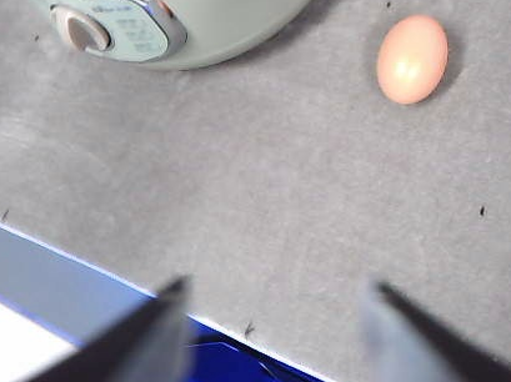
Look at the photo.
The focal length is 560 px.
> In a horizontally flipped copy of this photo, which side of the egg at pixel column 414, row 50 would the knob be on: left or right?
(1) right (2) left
1
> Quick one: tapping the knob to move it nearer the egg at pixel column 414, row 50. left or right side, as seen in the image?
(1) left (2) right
1
